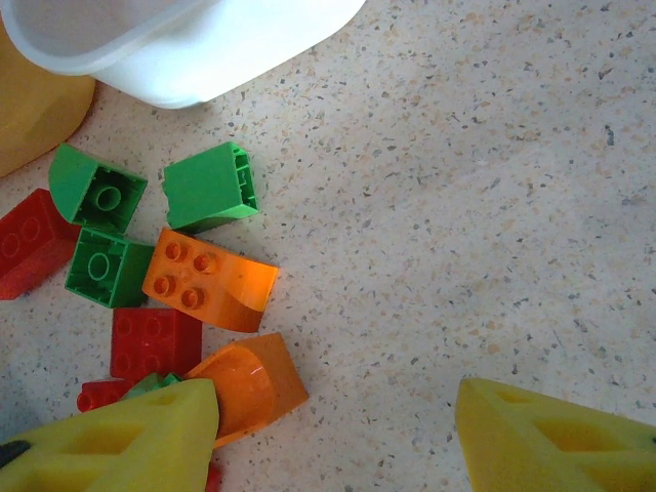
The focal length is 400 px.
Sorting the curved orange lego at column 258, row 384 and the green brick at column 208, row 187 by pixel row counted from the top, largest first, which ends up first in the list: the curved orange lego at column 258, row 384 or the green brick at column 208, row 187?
the curved orange lego
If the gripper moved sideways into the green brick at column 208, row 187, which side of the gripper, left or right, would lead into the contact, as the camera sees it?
left
